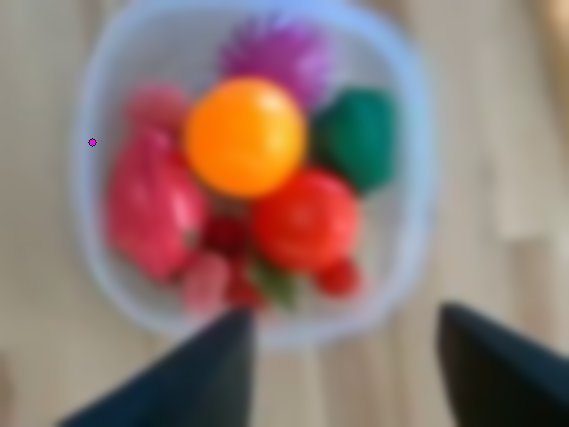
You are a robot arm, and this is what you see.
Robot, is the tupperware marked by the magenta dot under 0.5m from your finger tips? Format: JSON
{"answer": true}
